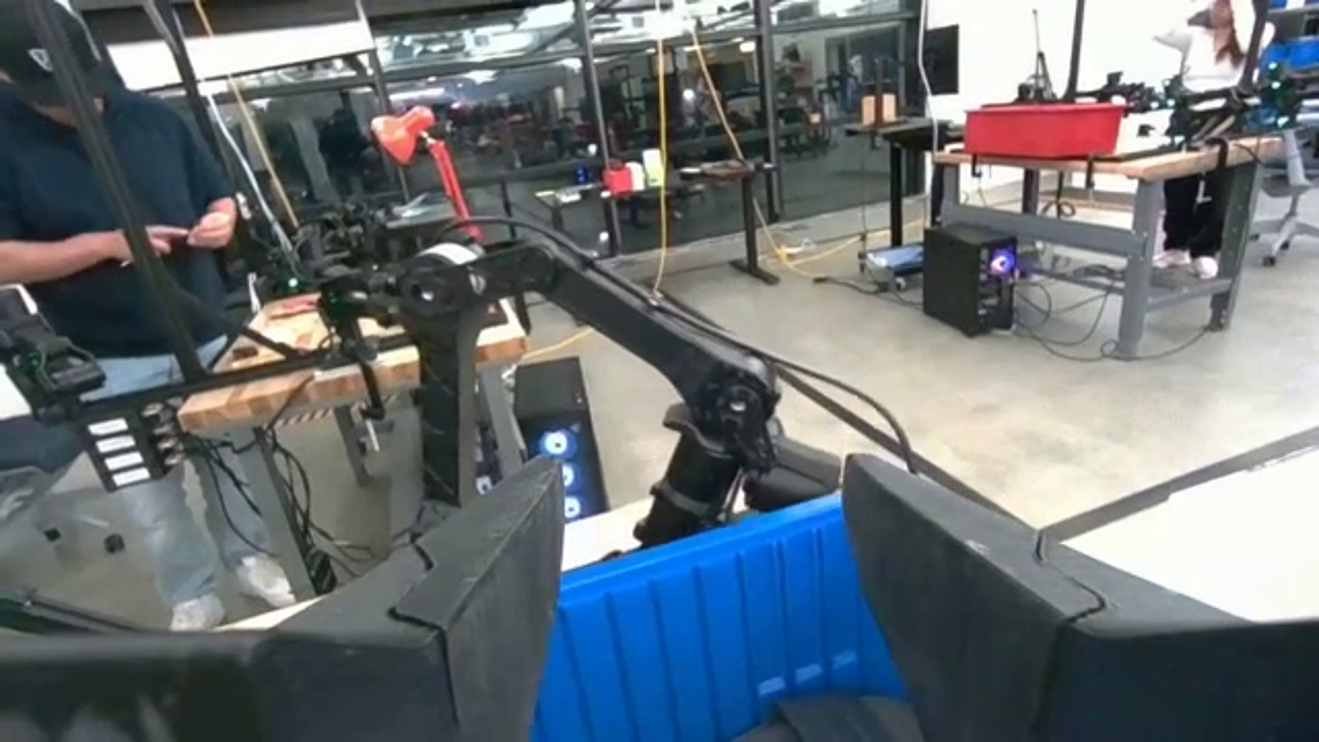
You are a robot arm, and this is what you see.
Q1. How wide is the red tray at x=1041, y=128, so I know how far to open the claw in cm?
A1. approx. 24 cm

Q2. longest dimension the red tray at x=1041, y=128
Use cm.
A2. approx. 65 cm

